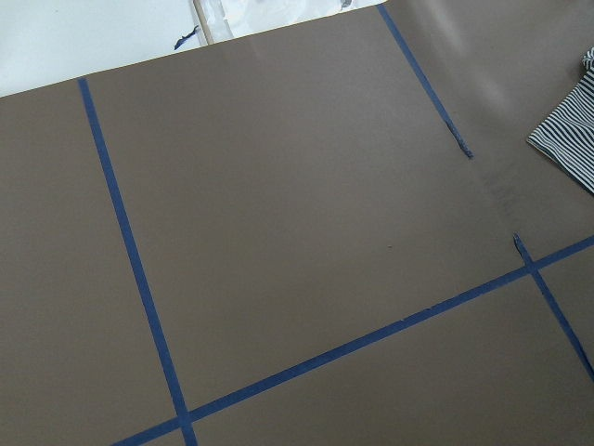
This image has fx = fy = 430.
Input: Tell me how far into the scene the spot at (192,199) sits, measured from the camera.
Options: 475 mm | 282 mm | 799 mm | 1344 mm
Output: 475 mm
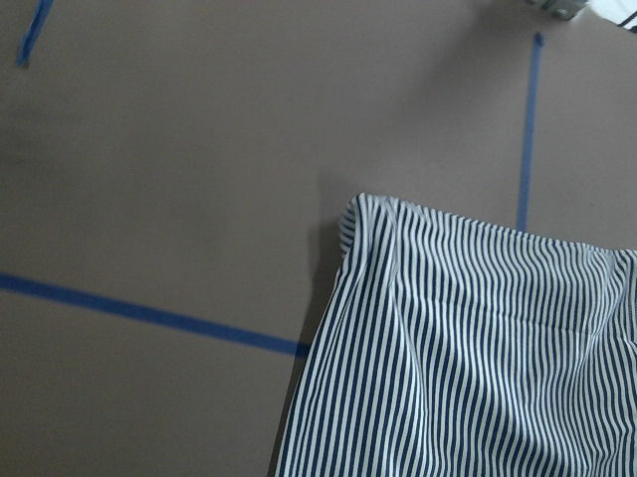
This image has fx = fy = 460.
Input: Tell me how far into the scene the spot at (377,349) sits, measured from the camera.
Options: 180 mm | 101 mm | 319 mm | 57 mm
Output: 319 mm
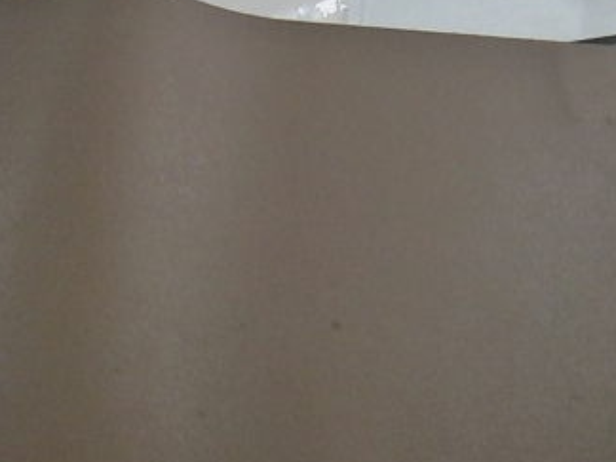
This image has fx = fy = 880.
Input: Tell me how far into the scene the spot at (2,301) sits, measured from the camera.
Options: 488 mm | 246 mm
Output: 246 mm
